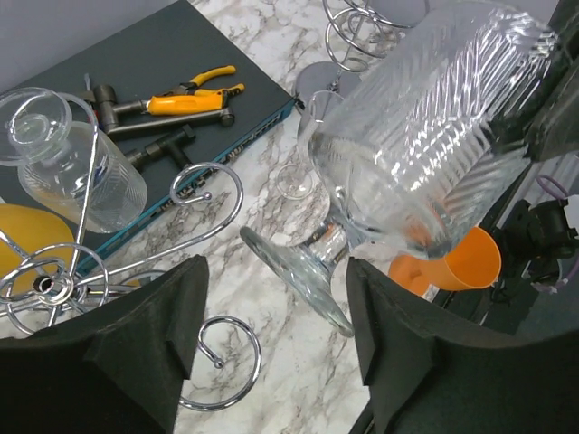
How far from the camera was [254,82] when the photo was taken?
617 mm

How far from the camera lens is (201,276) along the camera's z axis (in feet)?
0.477

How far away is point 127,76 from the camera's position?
57.4 cm

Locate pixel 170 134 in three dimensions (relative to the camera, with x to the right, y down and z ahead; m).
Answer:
(-0.185, -0.132, 0.535)

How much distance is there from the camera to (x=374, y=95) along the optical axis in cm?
11.5

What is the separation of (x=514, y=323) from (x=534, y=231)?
0.167 m

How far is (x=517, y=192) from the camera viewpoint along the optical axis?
70.8 cm

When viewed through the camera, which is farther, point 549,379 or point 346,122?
point 346,122

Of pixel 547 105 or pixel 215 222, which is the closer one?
pixel 547 105

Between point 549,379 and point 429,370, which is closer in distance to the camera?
point 549,379

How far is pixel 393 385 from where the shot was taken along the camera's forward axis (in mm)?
91

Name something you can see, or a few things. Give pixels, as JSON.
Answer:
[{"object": "hanging glasses", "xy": [77, 172]}]

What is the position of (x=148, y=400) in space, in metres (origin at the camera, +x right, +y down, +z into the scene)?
(-0.038, 0.047, 0.092)

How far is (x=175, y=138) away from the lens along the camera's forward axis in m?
0.534

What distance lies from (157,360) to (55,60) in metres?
0.656

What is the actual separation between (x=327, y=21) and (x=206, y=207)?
1.629 feet

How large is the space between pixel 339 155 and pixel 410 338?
0.061 metres

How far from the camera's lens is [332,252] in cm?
12.8
